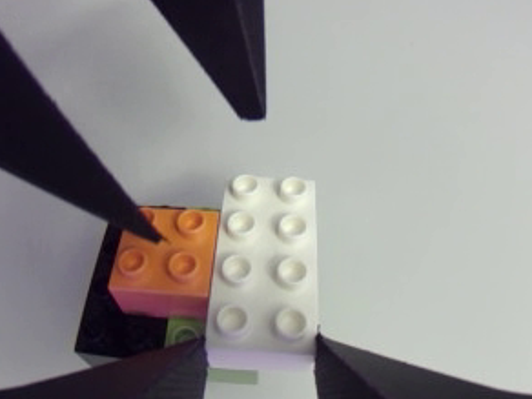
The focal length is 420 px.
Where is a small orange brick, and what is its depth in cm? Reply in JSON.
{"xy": [159, 281], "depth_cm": 12.4}
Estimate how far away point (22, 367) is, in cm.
17.5
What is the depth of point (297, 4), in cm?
27.9
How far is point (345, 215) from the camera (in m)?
0.216
